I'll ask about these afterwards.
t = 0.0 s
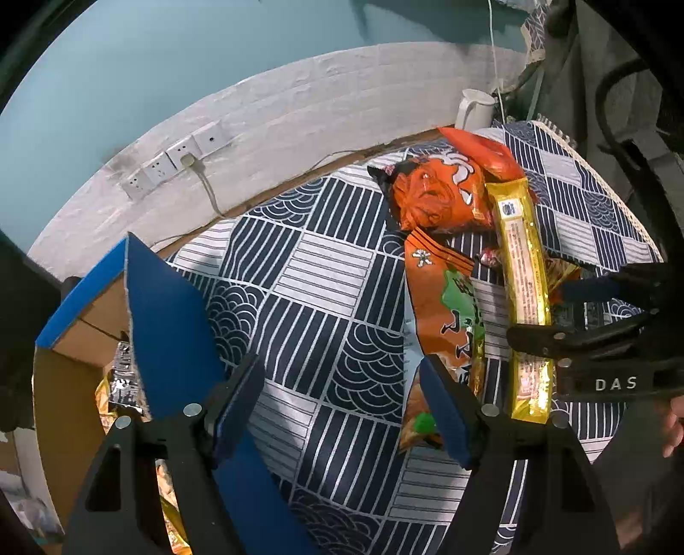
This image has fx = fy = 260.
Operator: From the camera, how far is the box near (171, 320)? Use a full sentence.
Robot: The image puts the box near (171, 320) at a depth of 16.1 centimetres.
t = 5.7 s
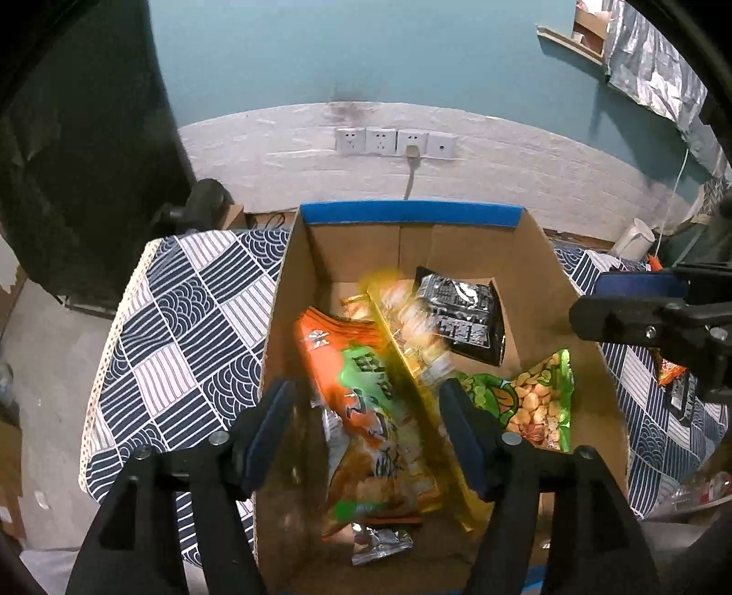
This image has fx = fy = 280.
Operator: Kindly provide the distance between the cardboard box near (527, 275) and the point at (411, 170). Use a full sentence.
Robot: The distance from the cardboard box near (527, 275) to the point at (411, 170) is 63.9 centimetres.
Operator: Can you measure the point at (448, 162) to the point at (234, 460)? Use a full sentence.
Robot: The 3D distance between the point at (448, 162) and the point at (234, 460) comes to 86.1 centimetres.
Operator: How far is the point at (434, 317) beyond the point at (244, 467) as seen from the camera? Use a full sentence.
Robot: The depth of the point at (434, 317) exceeds that of the point at (244, 467) by 20.4 centimetres.
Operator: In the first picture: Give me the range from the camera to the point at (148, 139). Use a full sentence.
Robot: The point at (148, 139) sits 46.1 centimetres from the camera.
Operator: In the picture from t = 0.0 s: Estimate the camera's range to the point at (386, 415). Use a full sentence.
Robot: By my estimate, the point at (386, 415) is 17.6 centimetres from the camera.
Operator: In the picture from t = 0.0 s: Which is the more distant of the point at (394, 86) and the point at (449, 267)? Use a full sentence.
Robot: Between the point at (394, 86) and the point at (449, 267), the one lying at greater depth is the point at (394, 86).
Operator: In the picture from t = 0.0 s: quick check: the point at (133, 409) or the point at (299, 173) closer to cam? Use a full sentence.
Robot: In the depth comparison of the point at (133, 409) and the point at (299, 173), the closer one is the point at (133, 409).
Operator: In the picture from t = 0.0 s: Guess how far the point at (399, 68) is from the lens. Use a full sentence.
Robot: The z-distance from the camera to the point at (399, 68) is 58.6 centimetres.
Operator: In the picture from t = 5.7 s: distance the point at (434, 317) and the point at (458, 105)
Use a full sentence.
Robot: The real-world distance between the point at (434, 317) and the point at (458, 105) is approximately 64.7 centimetres.
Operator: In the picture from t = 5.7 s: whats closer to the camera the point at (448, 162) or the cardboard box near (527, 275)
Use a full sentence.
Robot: The nearer to the camera, of the point at (448, 162) and the cardboard box near (527, 275), is the cardboard box near (527, 275).
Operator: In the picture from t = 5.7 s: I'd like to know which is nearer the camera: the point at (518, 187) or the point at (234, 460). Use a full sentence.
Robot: Of the two, the point at (518, 187) and the point at (234, 460), the one nearest the camera is the point at (234, 460).
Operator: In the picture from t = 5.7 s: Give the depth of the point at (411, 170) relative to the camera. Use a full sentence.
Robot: The distance between the lens and the point at (411, 170) is 77.7 centimetres.
